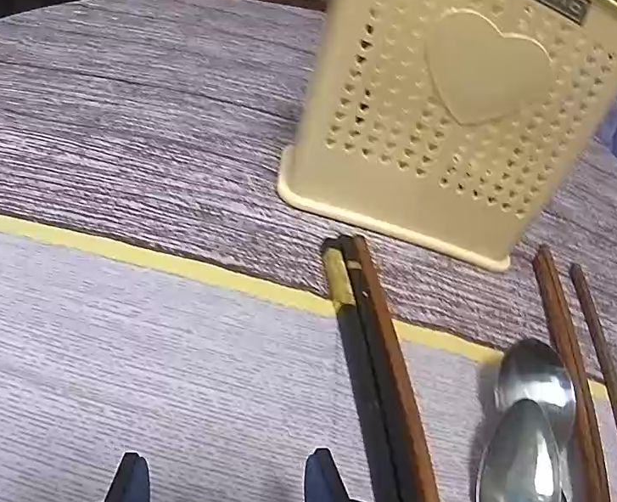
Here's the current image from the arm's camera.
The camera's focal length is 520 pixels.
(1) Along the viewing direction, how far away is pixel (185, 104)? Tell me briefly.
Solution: Somewhere near 31 cm.
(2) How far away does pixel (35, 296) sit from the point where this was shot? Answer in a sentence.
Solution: It's about 16 cm away.
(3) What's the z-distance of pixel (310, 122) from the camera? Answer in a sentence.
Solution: Pixel (310, 122) sits about 23 cm away.
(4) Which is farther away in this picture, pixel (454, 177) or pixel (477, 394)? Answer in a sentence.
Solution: Pixel (454, 177) is the farther one.
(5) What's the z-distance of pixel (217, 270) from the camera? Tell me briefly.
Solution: Estimated at 20 cm.
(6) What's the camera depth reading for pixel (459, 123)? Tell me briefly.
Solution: About 22 cm from the camera.
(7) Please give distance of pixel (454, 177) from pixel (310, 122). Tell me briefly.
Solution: About 7 cm, straight-line.
